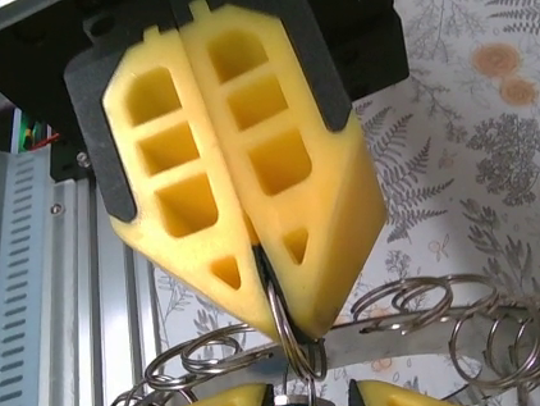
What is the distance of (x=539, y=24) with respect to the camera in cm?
42.9

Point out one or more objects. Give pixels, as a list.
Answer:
- metal rings (515, 336)

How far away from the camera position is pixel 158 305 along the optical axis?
37.1 centimetres

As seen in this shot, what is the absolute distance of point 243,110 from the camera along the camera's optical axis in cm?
9.8

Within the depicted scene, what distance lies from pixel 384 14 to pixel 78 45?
80 mm

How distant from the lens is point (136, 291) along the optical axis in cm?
38.7

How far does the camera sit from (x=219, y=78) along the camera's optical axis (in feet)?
0.32

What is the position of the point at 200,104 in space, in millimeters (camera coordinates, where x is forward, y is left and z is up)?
(97, 13, 19)

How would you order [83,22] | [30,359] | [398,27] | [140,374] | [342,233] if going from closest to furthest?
1. [342,233]
2. [83,22]
3. [398,27]
4. [140,374]
5. [30,359]

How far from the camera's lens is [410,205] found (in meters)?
0.36

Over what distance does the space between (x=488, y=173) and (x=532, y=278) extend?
0.09 metres

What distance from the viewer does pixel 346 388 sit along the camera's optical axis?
12.06 inches

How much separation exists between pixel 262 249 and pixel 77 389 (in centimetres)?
31.7

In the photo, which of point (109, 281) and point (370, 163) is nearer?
point (370, 163)

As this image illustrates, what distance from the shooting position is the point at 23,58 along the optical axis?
0.12m

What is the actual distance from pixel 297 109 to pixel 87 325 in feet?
1.10

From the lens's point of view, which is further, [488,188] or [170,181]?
[488,188]

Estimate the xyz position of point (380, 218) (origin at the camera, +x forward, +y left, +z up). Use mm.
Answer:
(105, -24, -3)
